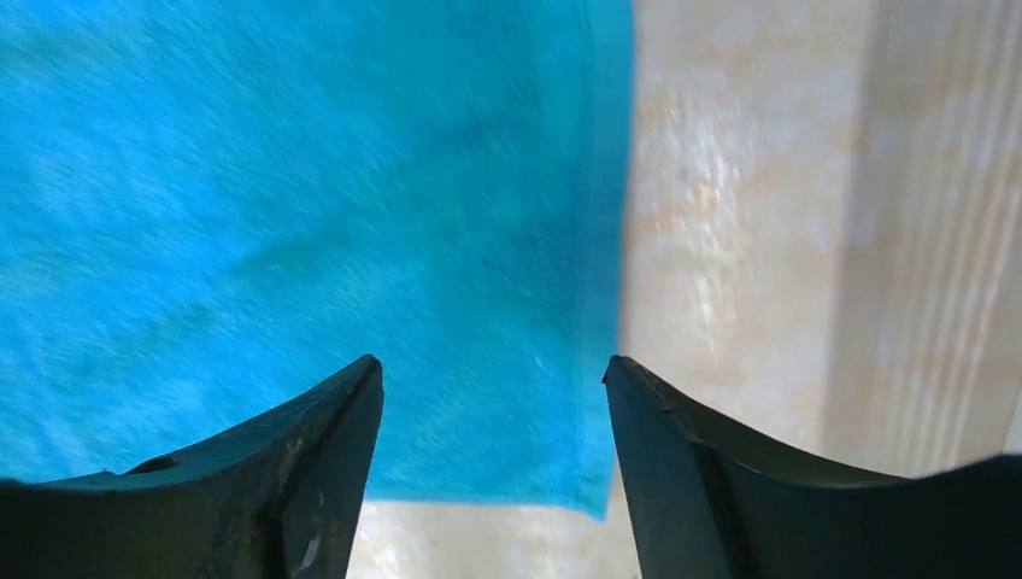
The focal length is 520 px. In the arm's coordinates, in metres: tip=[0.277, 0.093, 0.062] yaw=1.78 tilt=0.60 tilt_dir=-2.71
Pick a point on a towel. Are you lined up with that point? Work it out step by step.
Towel: pixel (313, 175)
Spot straight below the gripper: (518, 312)
Error right in the picture ≈ -0.072 m
Error up in the picture ≈ 0.049 m
Picture right, in the arm's axes = (cos(yaw), sin(yaw)) = (cos(1.78), sin(1.78)) = (-0.208, 0.978)
Picture up, in the arm's axes = (-sin(yaw), cos(yaw)) = (-0.978, -0.208)
Move = error right × picture right + error up × picture up = -0.072 × (-0.208, 0.978) + 0.049 × (-0.978, -0.208) = (-0.033, -0.081) m
Goal = tip + move = (0.277, 0.093) + (-0.033, -0.081) = (0.244, 0.012) m
Distance to move = √((-0.033)² + (-0.081)²) = 0.087 m
Lined up (within 0.02 m)? 0.087 ≥ 0.02, so no
